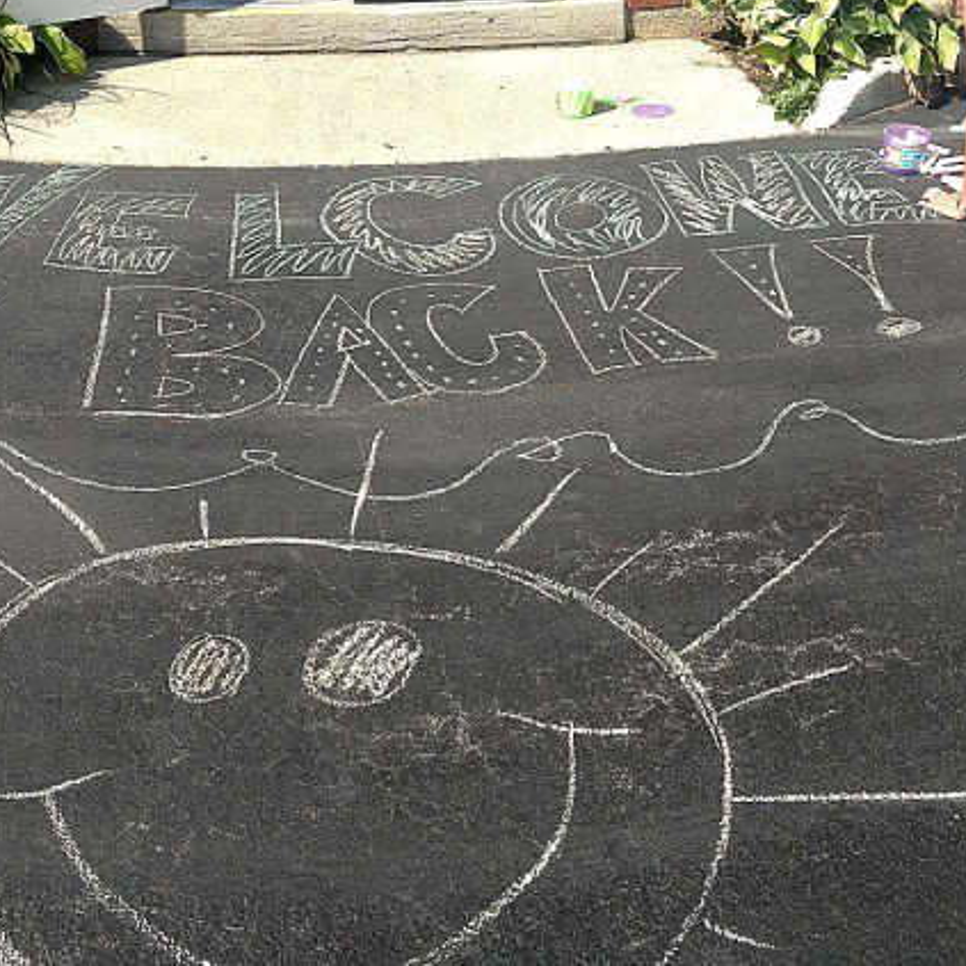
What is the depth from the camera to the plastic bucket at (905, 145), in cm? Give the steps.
Opposite edges: (904, 123), (904, 173)
True span across the view ≈ 20.3 cm
Span in the image = 173 − 123 = 50 px
Focal length ≈ 1560 px
Distance = focal length × true span / span in the image = 1560 × 20.3 / 50 = 633.4 cm
